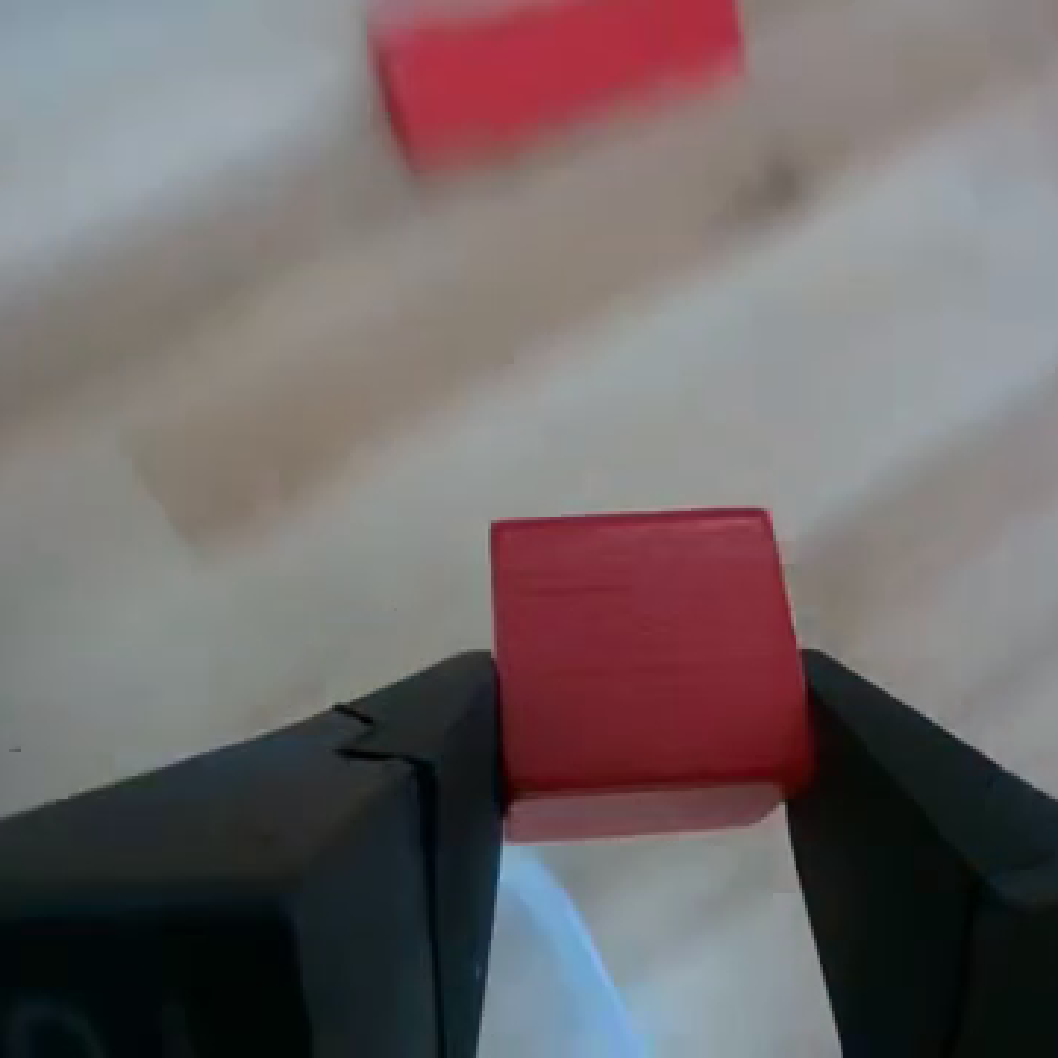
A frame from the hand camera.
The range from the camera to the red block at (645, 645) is 3.7 inches.
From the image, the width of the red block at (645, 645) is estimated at 1.1 inches.
